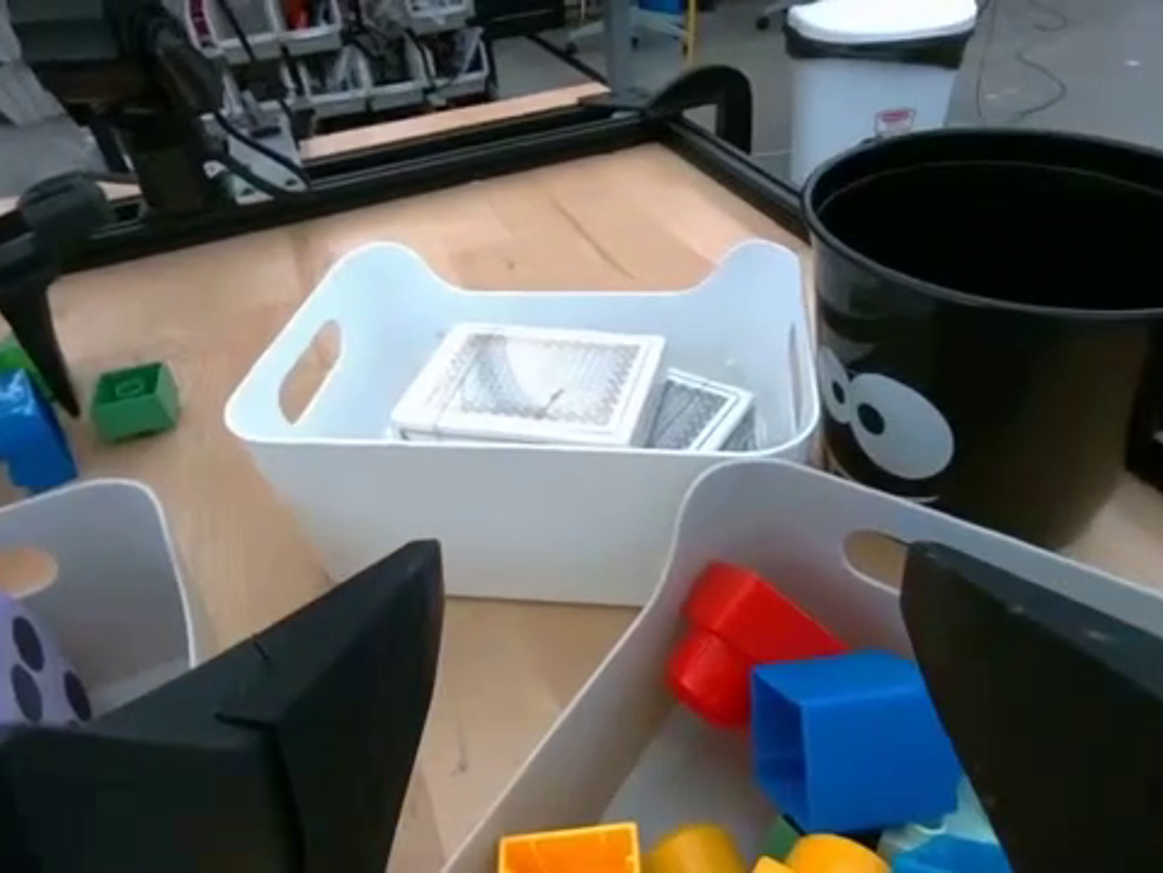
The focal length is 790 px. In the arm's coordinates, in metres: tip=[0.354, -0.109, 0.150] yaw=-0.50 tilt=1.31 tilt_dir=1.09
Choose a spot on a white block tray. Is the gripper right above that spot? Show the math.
White block tray: pixel (650, 609)
Where the gripper would land: below the image
Error right in the image ≈ -0.006 m
Error up in the image ≈ 0.066 m
Image right, in the arm's axes = (cos(yaw), sin(yaw)) = (cos(-0.50), sin(-0.50)) = (0.878, -0.479)
Image up, in the arm's axes = (-sin(yaw), cos(yaw)) = (0.479, 0.878)
Move = error right × image right + error up × image up = -0.006 × (0.878, -0.479) + 0.066 × (0.479, 0.878) = (0.026, 0.061) m
New position = tip + move = (0.354, -0.109) + (0.026, 0.061) = (0.380, -0.048) m
Distance to move = √(0.026² + 0.061²) = 0.066 m
Lined up (within 0.02 m)? 0.066 ≥ 0.02, so no
